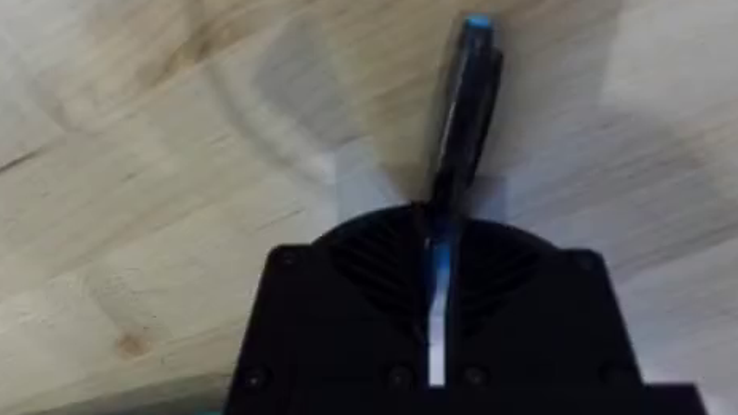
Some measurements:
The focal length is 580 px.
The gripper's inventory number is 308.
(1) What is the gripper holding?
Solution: It appears to be holding a slim black pen with a blue end.
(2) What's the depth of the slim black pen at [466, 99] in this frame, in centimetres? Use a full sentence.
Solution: The slim black pen at [466, 99] appears at a camera distance of 18.5 centimeters.
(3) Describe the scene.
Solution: A black gripper reaches in from the bottom of the view, with what looks like a slim black pen with a blue end between its jaws. Behind it is a pale wooden surface with soft shadows across it. The picture is somewhat blurry.
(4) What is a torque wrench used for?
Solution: It is used to tighten bolts or nuts to a specific torque.
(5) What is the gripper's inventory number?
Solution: 308
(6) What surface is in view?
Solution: It is a light-coloured wooden surface with visible grain.
